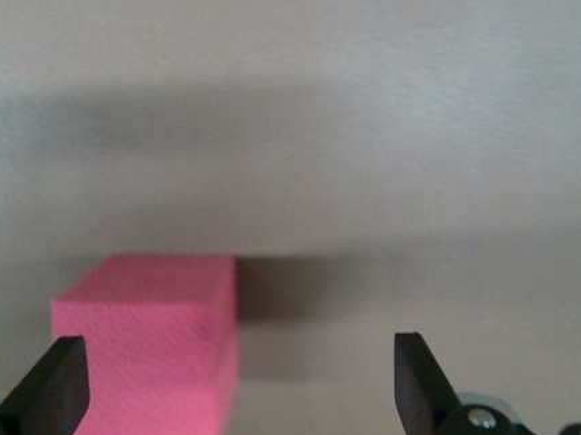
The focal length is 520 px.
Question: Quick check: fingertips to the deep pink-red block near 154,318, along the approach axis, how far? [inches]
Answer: Close to 0.9 inches.

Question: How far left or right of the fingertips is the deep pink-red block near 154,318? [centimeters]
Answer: About 3.2 centimeters to the left, I think.

